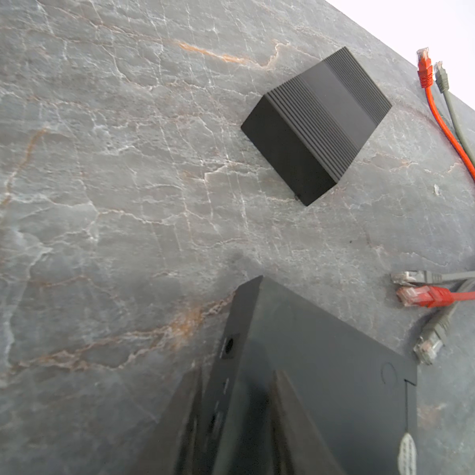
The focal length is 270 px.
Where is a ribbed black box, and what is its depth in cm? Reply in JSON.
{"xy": [310, 125], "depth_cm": 16.7}
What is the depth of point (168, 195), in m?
0.14
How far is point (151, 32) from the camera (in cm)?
17.1
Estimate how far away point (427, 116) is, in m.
0.35
